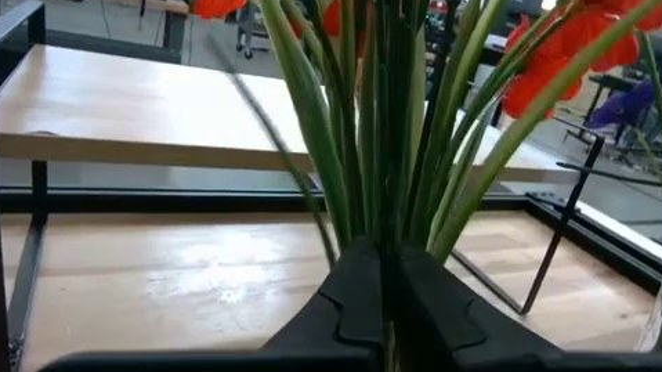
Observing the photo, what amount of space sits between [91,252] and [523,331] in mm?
377

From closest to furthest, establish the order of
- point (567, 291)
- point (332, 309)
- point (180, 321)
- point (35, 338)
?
1. point (332, 309)
2. point (35, 338)
3. point (180, 321)
4. point (567, 291)

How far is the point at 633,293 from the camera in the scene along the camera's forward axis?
515mm

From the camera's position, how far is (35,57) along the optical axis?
0.30 metres

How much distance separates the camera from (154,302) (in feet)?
1.09

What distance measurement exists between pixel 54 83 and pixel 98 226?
18.0cm

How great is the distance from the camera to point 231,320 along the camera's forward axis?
33.2 centimetres

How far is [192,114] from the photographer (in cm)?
26.8

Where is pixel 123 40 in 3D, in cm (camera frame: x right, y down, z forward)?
(-119.0, -83.6, 260.6)

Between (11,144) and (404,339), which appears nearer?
(404,339)

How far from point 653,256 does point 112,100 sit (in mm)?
657

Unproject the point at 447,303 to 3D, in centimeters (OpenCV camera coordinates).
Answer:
(1.9, 1.9, 7.2)

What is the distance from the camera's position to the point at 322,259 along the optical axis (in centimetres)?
43.6

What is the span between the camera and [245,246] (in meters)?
0.43

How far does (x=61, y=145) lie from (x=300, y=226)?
12.23 inches

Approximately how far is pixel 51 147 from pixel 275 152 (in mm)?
102

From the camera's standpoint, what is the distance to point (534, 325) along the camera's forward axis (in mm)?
412

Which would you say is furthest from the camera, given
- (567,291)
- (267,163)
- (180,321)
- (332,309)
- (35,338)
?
(567,291)

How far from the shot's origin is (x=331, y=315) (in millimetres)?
68

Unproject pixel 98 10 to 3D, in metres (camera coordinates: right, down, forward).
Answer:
(-1.366, -1.035, 2.667)

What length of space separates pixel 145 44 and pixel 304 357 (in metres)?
2.89

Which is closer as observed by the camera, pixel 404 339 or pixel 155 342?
pixel 404 339
